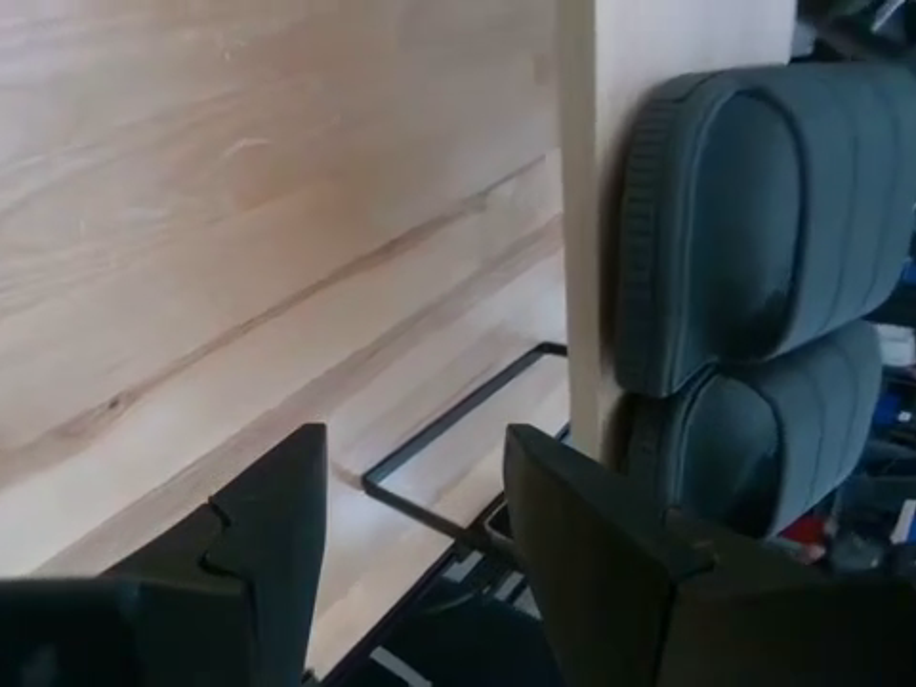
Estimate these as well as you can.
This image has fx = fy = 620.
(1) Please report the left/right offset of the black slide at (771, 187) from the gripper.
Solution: right: 10.8 cm
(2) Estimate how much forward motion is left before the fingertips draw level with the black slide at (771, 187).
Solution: 8.9 cm
